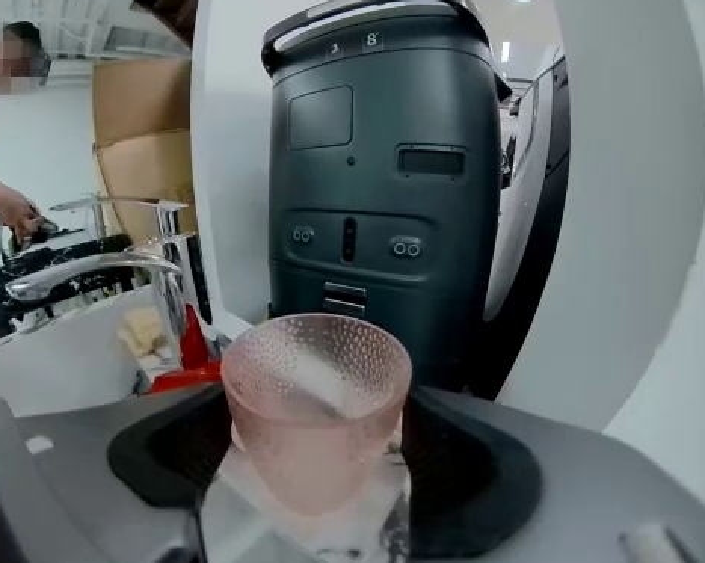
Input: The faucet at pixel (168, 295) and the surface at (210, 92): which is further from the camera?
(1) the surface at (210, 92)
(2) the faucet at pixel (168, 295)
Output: (1)
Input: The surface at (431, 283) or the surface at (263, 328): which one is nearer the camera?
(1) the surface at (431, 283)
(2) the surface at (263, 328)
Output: (2)
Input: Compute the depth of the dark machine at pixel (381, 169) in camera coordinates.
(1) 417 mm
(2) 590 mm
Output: (1)
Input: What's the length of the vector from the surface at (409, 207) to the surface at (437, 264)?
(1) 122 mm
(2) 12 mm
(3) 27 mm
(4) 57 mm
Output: (1)
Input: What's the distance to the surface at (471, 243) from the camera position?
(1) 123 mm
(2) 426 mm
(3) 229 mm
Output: (2)
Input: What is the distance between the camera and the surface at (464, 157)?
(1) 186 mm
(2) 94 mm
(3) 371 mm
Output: (3)
